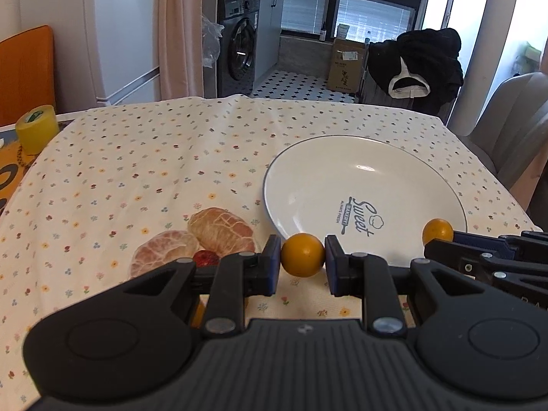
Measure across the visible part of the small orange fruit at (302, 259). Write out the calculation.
Physical span ≈ 2.2 cm
Endpoints: (302, 232), (302, 277)
Span in pixels = 277 - 232 = 45 px
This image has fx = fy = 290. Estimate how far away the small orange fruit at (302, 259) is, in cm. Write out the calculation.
Distance = focal length * physical span / span in pixels = 290 * 2.2 / 45 = 14.2 cm
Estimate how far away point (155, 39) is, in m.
0.936
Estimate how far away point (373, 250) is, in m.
0.259
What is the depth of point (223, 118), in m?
0.418
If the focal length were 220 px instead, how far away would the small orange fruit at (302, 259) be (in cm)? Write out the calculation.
Distance = focal length * physical span / span in pixels = 220 * 2.2 / 45 = 10.8 cm
